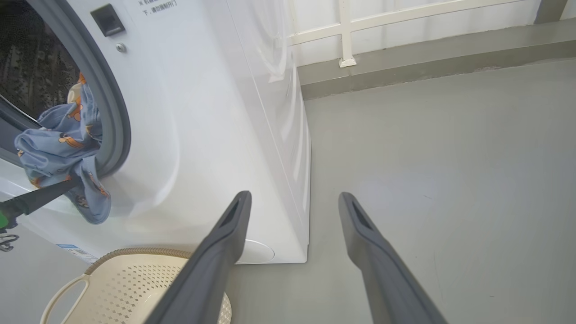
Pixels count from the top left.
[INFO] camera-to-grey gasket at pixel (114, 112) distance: 23.2 cm
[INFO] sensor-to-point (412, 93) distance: 75.6 cm
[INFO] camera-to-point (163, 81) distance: 18.9 cm
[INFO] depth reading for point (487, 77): 71.7 cm
